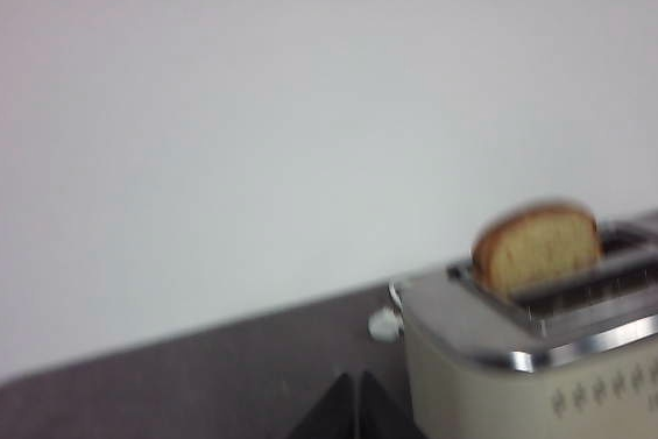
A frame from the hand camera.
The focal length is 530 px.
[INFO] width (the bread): 2.3 inches
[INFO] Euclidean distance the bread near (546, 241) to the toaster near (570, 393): 5.1 inches
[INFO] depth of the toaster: 12.2 inches
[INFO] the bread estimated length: 4.0 inches
